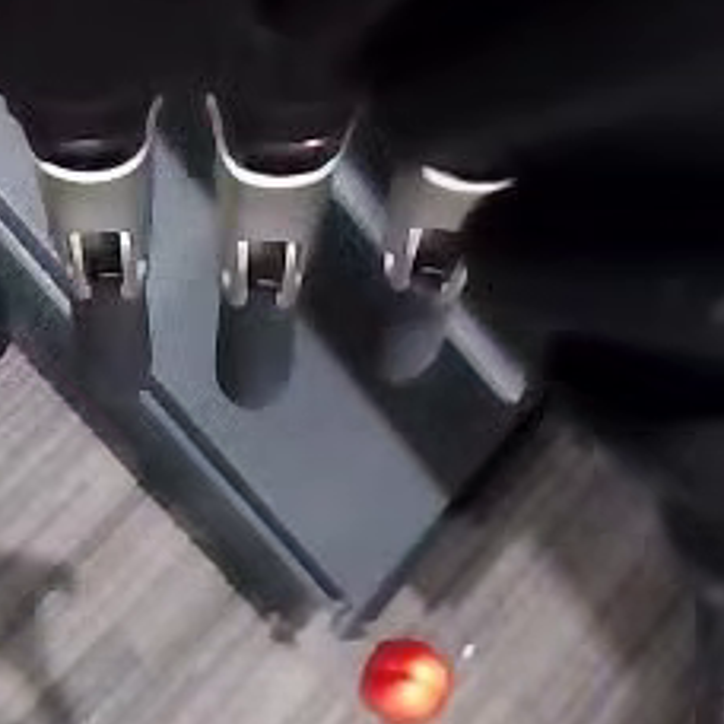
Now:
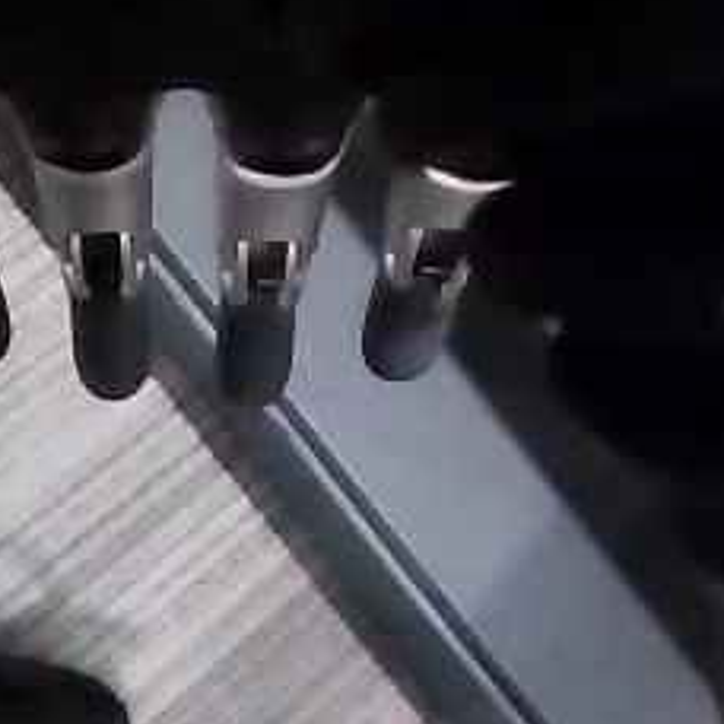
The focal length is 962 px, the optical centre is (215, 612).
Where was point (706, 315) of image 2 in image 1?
on the gripper
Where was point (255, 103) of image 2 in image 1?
on the gripper
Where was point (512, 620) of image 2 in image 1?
[178, 342]
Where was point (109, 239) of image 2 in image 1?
on the gripper
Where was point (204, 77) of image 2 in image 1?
on the gripper
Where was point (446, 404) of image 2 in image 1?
hidden
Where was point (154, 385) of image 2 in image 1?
out of view
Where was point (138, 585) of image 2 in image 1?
out of view
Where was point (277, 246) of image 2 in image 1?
on the gripper
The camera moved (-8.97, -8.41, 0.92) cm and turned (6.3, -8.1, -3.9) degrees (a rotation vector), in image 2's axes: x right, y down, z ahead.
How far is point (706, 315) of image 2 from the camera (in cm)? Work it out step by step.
In image 1: it moves with the camera, so can't triangulate
Depth by eye ≈ 6.0 cm
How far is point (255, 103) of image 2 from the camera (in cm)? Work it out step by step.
In image 1: it moves with the camera, so can't triangulate
Depth by eye ≈ 9.4 cm
